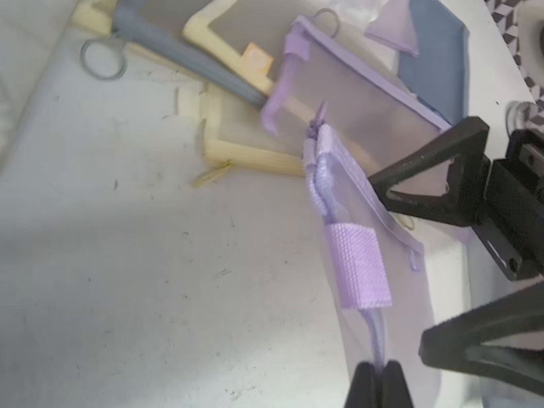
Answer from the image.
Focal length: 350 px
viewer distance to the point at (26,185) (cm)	22.1
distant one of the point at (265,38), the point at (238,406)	point at (265,38)
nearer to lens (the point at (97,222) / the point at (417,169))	point at (417,169)
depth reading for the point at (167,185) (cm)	25.0
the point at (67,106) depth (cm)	24.3
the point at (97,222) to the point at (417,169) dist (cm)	18.5
